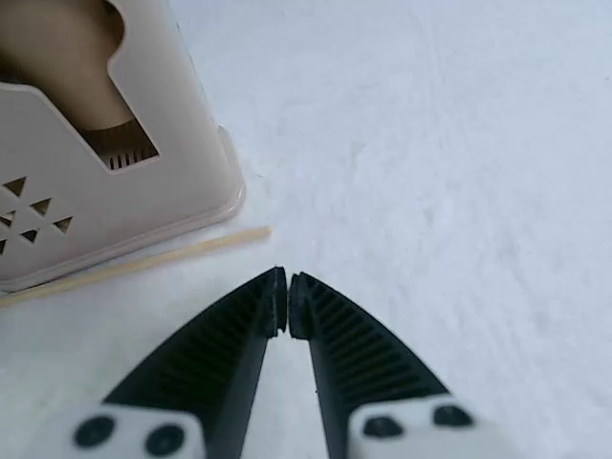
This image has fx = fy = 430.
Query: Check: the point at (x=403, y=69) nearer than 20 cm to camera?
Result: Nope.
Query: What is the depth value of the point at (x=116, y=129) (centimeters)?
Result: About 17.7 cm.
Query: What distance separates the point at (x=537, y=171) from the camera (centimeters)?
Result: About 23.6 cm.
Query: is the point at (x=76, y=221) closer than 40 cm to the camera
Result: Yep.
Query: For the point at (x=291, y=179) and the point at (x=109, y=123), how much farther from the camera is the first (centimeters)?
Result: About 8.6 cm.
